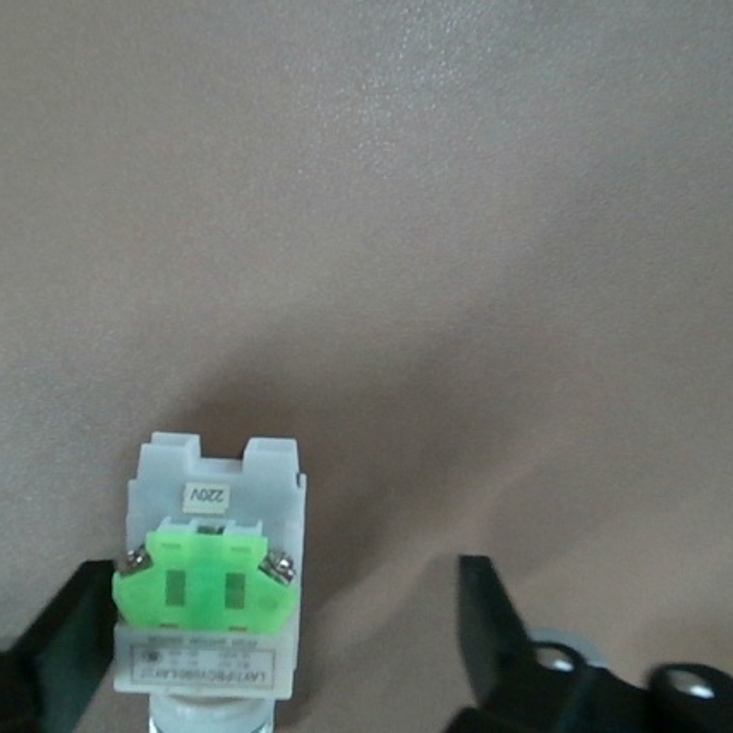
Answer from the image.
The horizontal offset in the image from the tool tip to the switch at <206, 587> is 0.014 m to the left.
